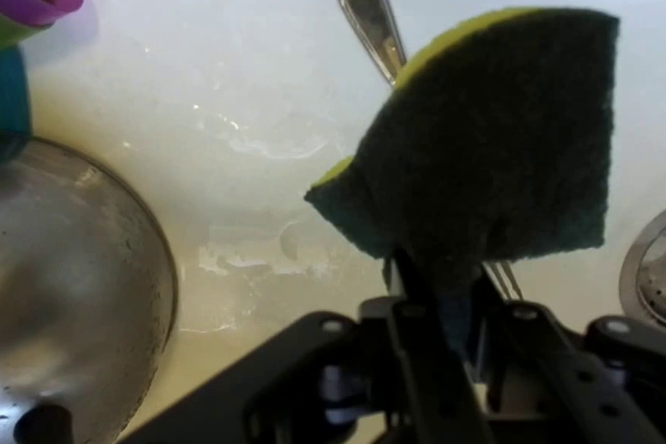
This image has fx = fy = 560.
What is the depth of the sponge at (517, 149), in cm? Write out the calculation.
Actual size ≈ 5.7 cm
Endpoints: (361, 141), (609, 155)
Apparent size = √((609 - 361)² + (155 - 141)²) = 248 px
Distance = focal length · actual size / apparent size = 560 · 5.7 / 248 = 12.9 cm
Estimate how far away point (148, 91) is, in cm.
31.9
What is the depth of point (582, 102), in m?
0.121
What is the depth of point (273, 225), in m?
0.348
